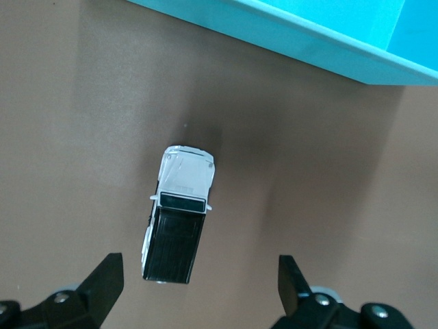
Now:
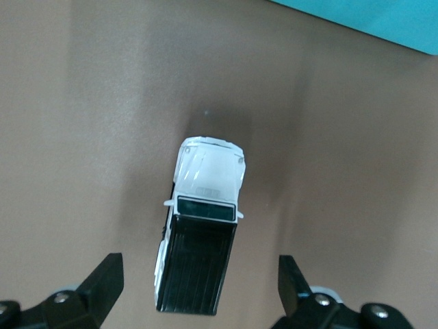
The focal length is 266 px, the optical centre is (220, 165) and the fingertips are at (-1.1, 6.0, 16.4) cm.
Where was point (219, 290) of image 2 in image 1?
[191, 264]
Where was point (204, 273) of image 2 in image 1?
[180, 251]
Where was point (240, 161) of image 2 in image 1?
[210, 166]
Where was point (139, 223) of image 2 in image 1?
[130, 212]
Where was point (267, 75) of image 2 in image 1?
[236, 96]
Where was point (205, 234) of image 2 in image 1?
[181, 221]
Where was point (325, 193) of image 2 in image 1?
[283, 190]
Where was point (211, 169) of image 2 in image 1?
[187, 172]
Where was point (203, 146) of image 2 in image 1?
[181, 153]
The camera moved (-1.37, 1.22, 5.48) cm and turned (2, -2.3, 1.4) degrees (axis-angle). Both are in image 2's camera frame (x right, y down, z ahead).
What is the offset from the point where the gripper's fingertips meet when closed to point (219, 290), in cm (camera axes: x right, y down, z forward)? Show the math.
In image 1: (191, 264)
Lens distortion: small
Without the rotation = (191, 264) rotated by (-2, 2.3, -1.4) degrees = (204, 275)
Disparity in x = 204 - 219 = -15 px
Pixels from centre = 204 - 220 = -16 px
Depth = (focal length * move right - pixels from centre * move ahead) / disparity = (266 * (-1.37) - (-16) * 5.48) / (-15) = (-364.42 - (-87.68)) / (-15) = -276.74 / (-15) = 18.4 cm
Right of the camera = (x - centre x) * depth / focal length = (219 - 220) * 18.4 / 266 = -0.1 cm
Down from the camera = (y - centre y) * depth / focal length = (290 - 165) * 18.4 / 266 = 8.6 cm
From the fingertips = (right, down, depth) - fingertips = (-0.1, 8.6, 18.4) - (-1.1, 6.0, 16.4) = (1.0, 2.6, 2.0) cm
If I closed now, would that point be between the fingertips? no
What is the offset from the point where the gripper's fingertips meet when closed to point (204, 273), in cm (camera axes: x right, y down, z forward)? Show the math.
In image 1: (180, 251)
Lens distortion: small, but the parallax is too slight for a reliable depth
Depth ~ 18.0 cm
Right of the camera = (x - centre x) * depth / focal length = (204 - 220) * 18.0 / 266 = -1.1 cm
Down from the camera = (y - centre y) * depth / focal length = (273 - 165) * 18.0 / 266 = 7.3 cm
From the fingertips = (right, down, depth) - fingertips = (-1.1, 7.3, 18.0) - (-1.1, 6.0, 16.4) = (0.0, 1.3, 1.6) cm
If I closed now, would that point be between the fingertips? maybe
